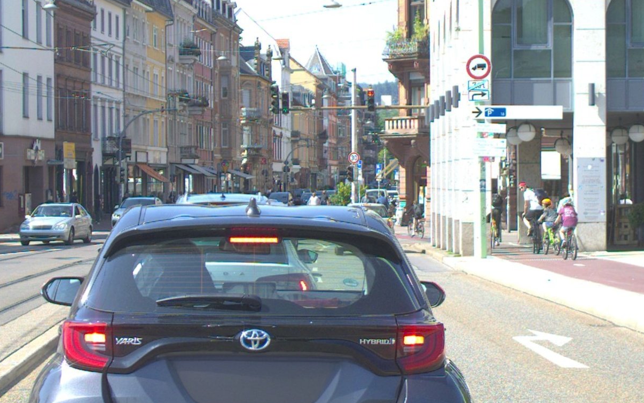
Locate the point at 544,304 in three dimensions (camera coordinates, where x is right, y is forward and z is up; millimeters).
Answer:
(3212, 26522, -1479)

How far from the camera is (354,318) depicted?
21.7ft

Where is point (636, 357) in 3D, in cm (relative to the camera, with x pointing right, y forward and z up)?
(313, 1833, -155)

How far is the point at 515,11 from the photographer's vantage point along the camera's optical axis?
49.2m

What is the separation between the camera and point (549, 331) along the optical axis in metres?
21.4

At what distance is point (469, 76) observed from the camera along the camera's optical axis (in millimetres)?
51594

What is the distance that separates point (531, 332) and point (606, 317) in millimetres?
3116

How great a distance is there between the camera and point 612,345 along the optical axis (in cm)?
1977

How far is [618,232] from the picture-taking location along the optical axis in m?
45.8

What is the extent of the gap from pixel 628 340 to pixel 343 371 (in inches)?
558

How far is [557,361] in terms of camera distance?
1770cm

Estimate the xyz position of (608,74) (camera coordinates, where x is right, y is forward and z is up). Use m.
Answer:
(7.11, 45.77, 3.13)

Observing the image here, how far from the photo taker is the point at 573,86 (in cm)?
4606

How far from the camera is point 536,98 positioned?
46091mm

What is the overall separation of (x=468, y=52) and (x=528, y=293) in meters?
22.6
